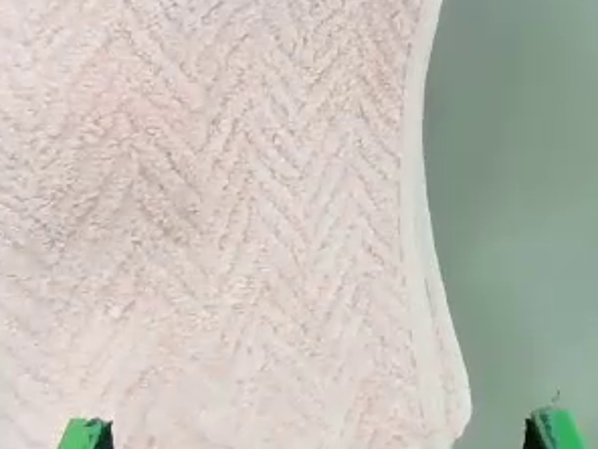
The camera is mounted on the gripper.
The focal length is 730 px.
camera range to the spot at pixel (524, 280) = 0.44 m
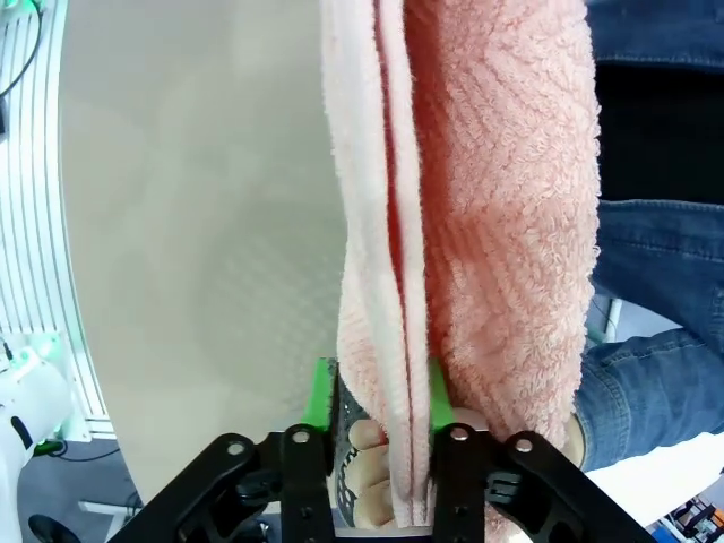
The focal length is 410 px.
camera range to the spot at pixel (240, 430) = 0.56 m
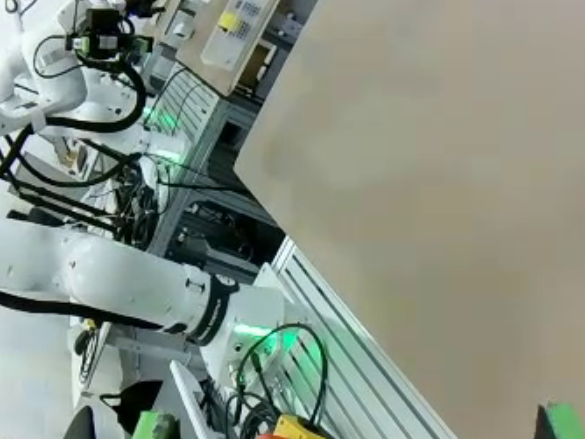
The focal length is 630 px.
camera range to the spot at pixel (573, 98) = 0.52 m
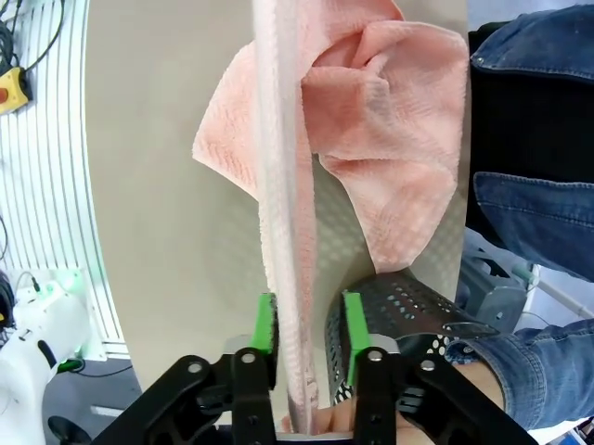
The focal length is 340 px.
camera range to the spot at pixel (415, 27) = 0.37 m
